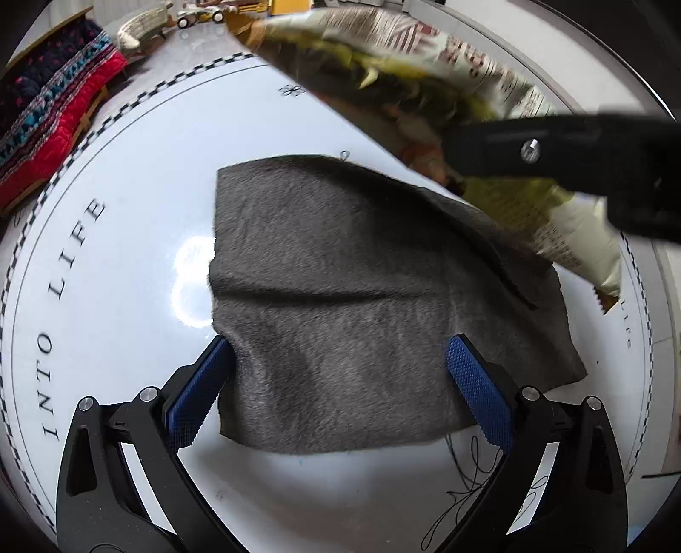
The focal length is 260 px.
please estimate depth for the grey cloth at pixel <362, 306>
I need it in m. About 0.130 m
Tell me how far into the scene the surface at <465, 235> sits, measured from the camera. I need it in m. About 0.150 m
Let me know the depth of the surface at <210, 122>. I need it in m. About 0.171 m
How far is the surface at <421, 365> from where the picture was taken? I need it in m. About 0.122 m
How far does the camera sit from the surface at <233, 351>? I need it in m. About 0.111 m
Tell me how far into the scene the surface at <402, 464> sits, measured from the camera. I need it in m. About 0.105 m
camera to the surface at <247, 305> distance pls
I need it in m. About 0.122 m
